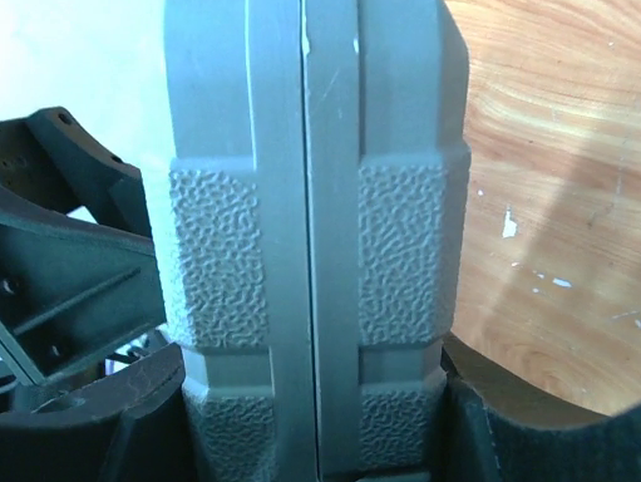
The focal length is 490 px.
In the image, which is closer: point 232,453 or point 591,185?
point 232,453

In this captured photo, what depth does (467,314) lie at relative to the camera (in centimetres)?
26.3

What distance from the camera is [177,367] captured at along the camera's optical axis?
0.309 ft

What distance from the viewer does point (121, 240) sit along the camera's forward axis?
18.3 centimetres

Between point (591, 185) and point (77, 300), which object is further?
point (591, 185)

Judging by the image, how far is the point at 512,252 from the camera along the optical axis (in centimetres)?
25.1

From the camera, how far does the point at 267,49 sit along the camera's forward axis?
0.214 ft

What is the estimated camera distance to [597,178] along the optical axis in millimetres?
226

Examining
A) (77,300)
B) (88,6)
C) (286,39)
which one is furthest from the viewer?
(88,6)

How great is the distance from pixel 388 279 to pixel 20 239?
0.160 m

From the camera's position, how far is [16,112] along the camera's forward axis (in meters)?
0.579

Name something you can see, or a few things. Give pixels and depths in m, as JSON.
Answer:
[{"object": "closed grey case", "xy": [314, 180], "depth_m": 0.069}]

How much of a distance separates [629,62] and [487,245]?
112 mm

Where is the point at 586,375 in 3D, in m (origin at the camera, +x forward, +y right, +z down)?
(0.211, 0.120, 0.061)

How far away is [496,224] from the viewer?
0.860 feet

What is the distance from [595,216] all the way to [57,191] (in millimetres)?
258

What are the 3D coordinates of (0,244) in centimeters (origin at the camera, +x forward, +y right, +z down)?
(18.2, -11.5, 0.1)

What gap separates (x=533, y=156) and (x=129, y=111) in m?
0.539
